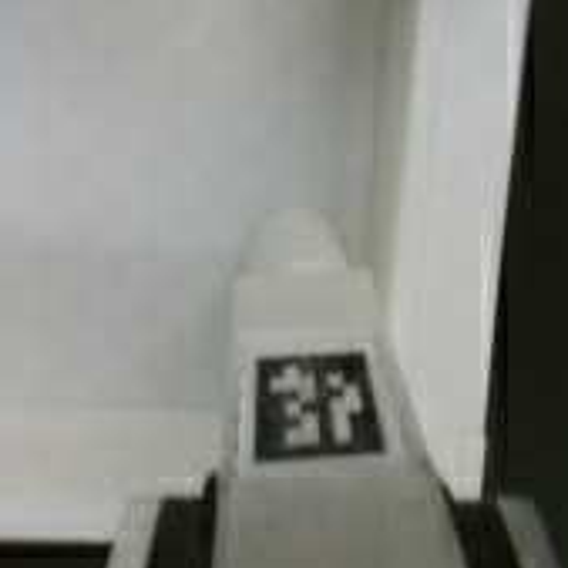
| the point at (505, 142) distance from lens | 4.9 in. |
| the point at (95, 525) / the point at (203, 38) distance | 2.9 in. |
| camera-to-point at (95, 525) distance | 5.1 in. |
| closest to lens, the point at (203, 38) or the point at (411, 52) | The point at (411, 52). |
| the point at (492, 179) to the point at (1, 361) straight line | 5.2 in. |
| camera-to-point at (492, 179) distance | 4.9 in. |
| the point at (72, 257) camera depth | 5.7 in. |
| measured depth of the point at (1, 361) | 5.8 in. |
